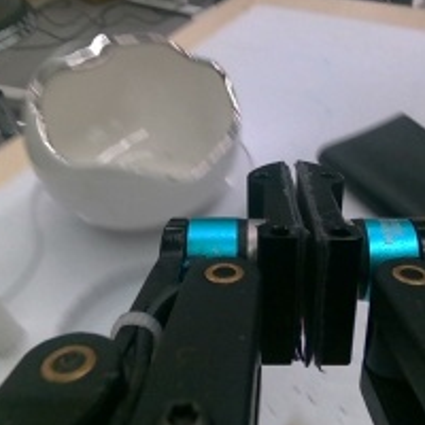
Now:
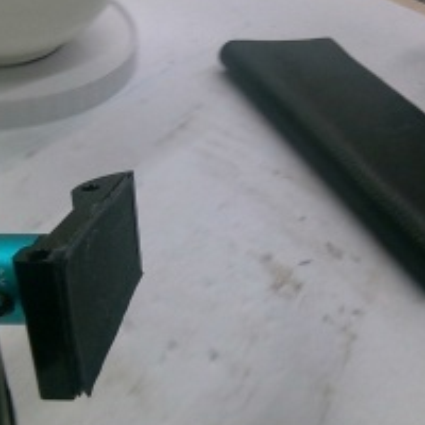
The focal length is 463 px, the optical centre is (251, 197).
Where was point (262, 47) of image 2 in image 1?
[349, 145]
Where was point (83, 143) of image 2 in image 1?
hidden
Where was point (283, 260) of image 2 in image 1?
hidden
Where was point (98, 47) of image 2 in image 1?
[231, 181]
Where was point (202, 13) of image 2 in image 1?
[291, 112]
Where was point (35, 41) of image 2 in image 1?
[199, 203]
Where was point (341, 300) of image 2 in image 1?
out of view
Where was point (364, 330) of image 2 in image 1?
out of view
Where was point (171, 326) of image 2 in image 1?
[341, 395]
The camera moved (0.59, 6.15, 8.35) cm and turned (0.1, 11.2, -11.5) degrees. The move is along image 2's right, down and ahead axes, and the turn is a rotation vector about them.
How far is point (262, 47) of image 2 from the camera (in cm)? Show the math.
Match in image 1: (349, 145)
Lens distortion: small
Corrected for the turn = (349, 145) rotated by (-0.1, -11.2, 11.5) degrees = (266, 158)
Shift in y = 158 - 47 = 111 px
Pixels from centre = 158 - 197 = -39 px
Depth = (focal length · move down - pixels from centre · move ahead) / shift = (463 · 6.15 - (-39) · 8.35) / 111 = (2847.45 - (-325.65)) / 111 = 3173.1 / 111 = 28.6 cm
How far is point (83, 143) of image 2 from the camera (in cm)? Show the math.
Match in image 1: hidden, so can't triangulate
Depth by eye ≈ 21.3 cm
